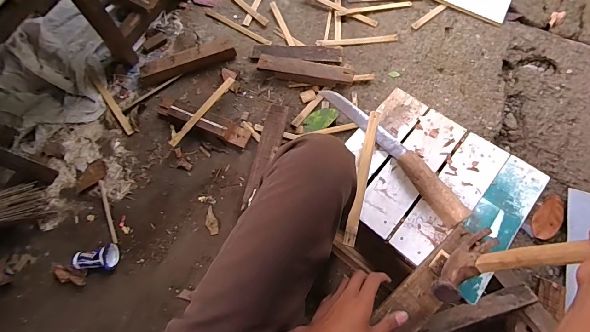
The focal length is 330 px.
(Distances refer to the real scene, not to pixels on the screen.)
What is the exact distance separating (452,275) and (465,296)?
11.4cm

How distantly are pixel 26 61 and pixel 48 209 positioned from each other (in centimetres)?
49.9

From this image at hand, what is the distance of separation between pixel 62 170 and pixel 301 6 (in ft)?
3.228

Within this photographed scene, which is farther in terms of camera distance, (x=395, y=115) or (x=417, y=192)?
(x=395, y=115)

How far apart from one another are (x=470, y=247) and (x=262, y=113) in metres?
0.743

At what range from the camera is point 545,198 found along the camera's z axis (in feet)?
3.261

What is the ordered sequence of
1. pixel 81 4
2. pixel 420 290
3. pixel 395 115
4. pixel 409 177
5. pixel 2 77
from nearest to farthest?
1. pixel 420 290
2. pixel 409 177
3. pixel 395 115
4. pixel 81 4
5. pixel 2 77

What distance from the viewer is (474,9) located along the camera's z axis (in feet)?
3.937

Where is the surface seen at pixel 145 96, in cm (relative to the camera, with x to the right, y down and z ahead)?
(-50.1, -23.3, 110.9)

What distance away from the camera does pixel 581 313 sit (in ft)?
1.018

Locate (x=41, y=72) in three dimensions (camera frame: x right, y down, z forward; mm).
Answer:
(-831, -307, 1086)

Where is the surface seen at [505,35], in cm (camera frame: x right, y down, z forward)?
(74.2, -46.1, 117.2)

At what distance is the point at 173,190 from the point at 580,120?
4.257 feet

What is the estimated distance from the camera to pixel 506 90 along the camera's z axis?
3.624 feet

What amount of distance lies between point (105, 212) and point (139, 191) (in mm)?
113

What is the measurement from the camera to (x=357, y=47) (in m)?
1.149

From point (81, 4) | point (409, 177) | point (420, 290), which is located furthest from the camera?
point (81, 4)

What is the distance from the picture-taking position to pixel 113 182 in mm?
1013

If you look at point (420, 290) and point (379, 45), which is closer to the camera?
point (420, 290)

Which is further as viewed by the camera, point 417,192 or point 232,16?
point 232,16

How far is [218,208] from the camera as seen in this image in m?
1.010

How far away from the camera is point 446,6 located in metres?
1.207

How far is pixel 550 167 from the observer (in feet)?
3.366
